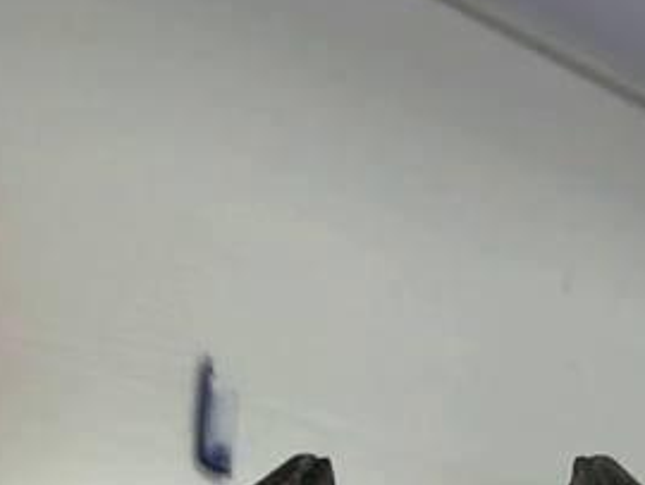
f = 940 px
How far does the camera sit from the surface at (639, 347)? Answer: 21.0 in
Find the depth of the surface at (596, 369). Answer: 19.9 in
What's the z-distance of the surface at (615, 17) from the camera? Answer: 26.6 in
What's the spatial distance between the surface at (259, 1) and the surface at (615, 17)? Answer: 11.3 in
Which of the surface at (610, 307) and the surface at (550, 39) is at the greater distance from the camera? Answer: The surface at (550, 39)
Measure how far the surface at (445, 254) and the surface at (596, 369) are from each other. Answer: 4.3 in
Need depth of the surface at (259, 1) from the camera. Answer: 20.7 in
How far back from the lens is the surface at (445, 254)? Answer: 19.4 in
